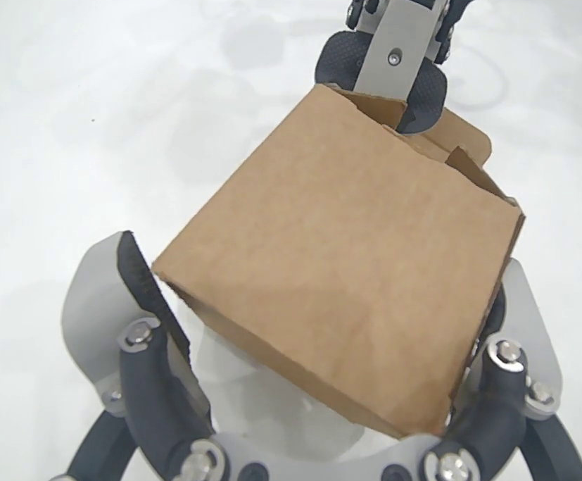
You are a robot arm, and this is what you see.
[INFO] the carton at (335, 279) depth estimate: 8.5 cm
[INFO] distance from camera to the surface at (112, 282): 8.7 cm
[INFO] farther item, the surface at (207, 46) vs the surface at (1, 305): the surface at (207, 46)
